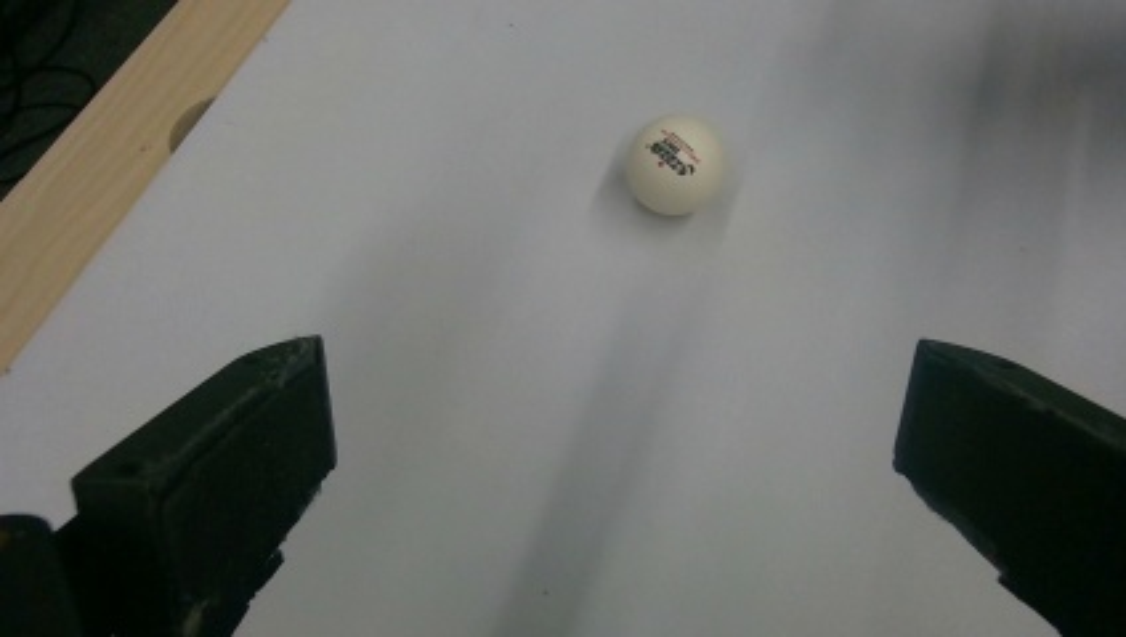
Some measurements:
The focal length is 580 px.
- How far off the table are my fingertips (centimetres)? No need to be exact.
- 11 cm
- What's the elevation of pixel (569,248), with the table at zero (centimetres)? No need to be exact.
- 0 cm
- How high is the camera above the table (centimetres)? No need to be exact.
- 22 cm
